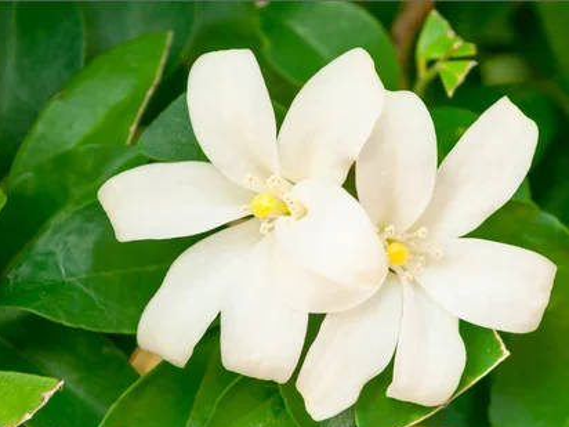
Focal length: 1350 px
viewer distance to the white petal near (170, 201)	14 cm
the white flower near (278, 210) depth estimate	14 cm
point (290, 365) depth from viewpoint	13 cm
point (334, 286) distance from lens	13 cm
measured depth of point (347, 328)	13 cm
